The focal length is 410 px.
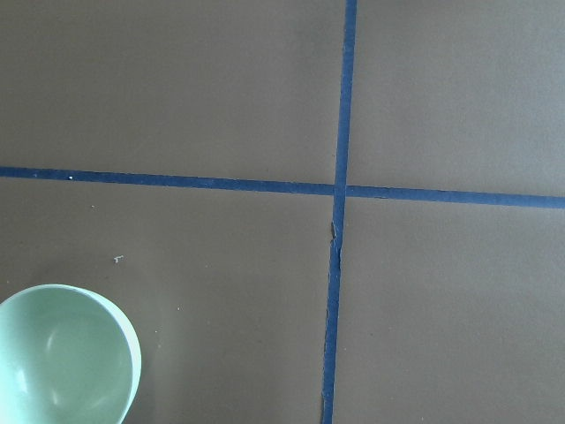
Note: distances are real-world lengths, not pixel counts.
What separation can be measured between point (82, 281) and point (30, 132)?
153 mm

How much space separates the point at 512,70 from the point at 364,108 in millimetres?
137

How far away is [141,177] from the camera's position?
38.3 cm

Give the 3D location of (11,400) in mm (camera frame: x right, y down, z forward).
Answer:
(-229, 159, 340)

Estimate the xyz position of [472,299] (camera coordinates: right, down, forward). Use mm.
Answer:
(165, 78, 356)

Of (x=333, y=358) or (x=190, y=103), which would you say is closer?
(x=333, y=358)

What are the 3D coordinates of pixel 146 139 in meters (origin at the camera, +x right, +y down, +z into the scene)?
(-0.129, -0.067, 0.385)

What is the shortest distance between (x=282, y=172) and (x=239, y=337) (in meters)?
0.154

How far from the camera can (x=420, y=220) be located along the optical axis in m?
0.364

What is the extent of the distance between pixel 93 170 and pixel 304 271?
0.721ft

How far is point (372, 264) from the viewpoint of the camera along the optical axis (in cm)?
36.4

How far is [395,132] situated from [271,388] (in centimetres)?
25.5

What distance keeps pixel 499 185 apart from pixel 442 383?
18.0 centimetres

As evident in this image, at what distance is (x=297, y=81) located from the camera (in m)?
0.379

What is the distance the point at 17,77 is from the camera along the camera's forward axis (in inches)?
15.62

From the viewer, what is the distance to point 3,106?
1.298ft

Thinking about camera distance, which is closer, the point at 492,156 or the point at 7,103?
the point at 492,156

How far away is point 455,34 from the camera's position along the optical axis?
0.372 meters

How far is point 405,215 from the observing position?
365mm

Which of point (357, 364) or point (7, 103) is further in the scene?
point (7, 103)

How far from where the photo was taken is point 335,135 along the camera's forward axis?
37.3cm
